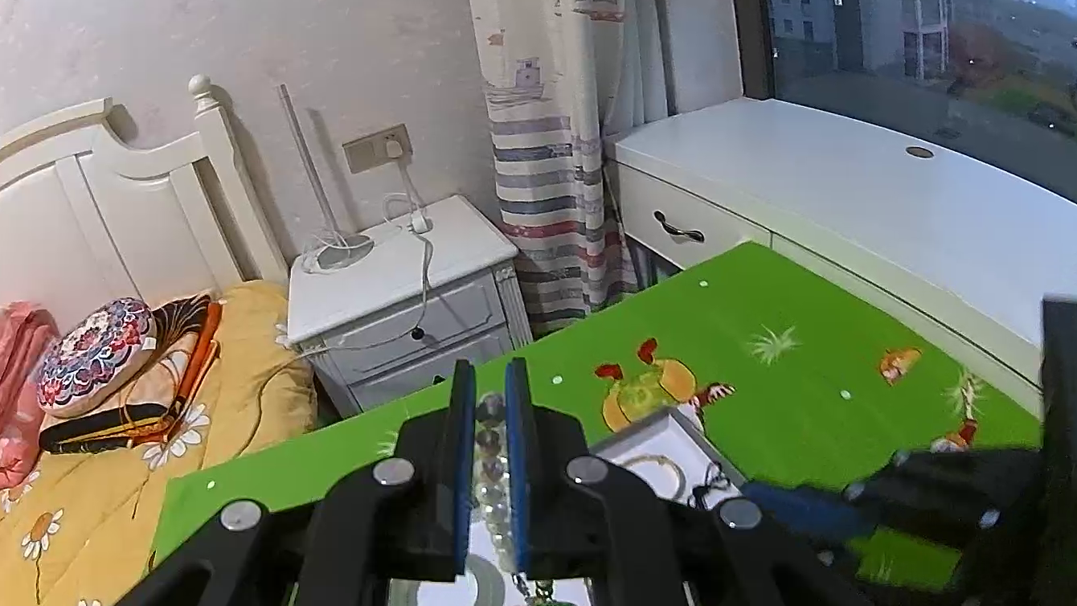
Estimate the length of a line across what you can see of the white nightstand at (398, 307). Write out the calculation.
Real span ≈ 49.5 cm
Endpoints: (298, 348), (512, 262)
Span in the image = √((512 - 298)² + (348 - 262)²) = 231 px
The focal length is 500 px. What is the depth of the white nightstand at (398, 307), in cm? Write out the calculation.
Distance = focal length · real span / span in the image = 500 · 49.5 / 231 = 107.1 cm
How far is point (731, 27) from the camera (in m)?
0.917
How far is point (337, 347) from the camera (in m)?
0.997
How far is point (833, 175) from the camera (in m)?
0.582
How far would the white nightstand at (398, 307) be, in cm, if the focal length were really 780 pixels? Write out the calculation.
Distance = focal length · real span / span in the image = 780 · 49.5 / 231 = 167.1 cm
